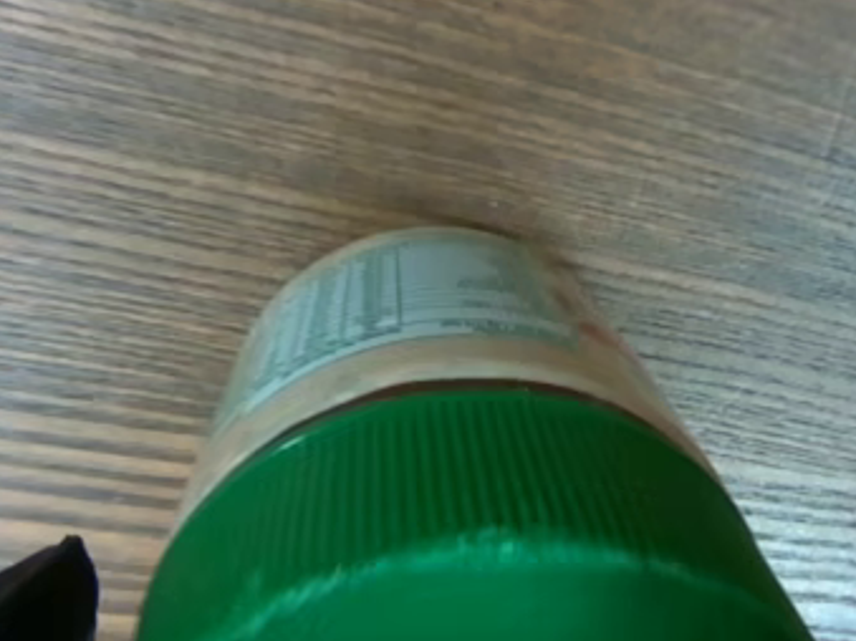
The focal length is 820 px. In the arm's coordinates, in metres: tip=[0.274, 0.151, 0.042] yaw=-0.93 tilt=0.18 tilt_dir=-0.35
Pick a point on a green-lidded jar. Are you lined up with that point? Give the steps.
Green-lidded jar: at (460, 569)
Spot straight below the gripper: (445, 387)
Error right in the image ≈ -0.006 m
Error up in the image ≈ 0.025 m (measured in the arm's xy plane; from this camera angle, the point appears below the landing spot)
Image right, in the arm's axes = (cos(yaw), sin(yaw)) = (cos(-0.93), sin(-0.93)) = (0.598, -0.802)
Image up, in the arm's axes = (-sin(yaw), cos(yaw)) = (0.802, 0.598)
Move = error right × image right + error up × image up = -0.006 × (0.598, -0.802) + 0.025 × (0.802, 0.598) = (0.016, 0.020) m
Goal = tip + move = (0.274, 0.151) + (0.016, 0.020) = (0.290, 0.171) m
Length of the move = √(0.016² + 0.020²) = 0.026 m
Lined up (within 0.02 m)? 0.026 ≥ 0.02, so no
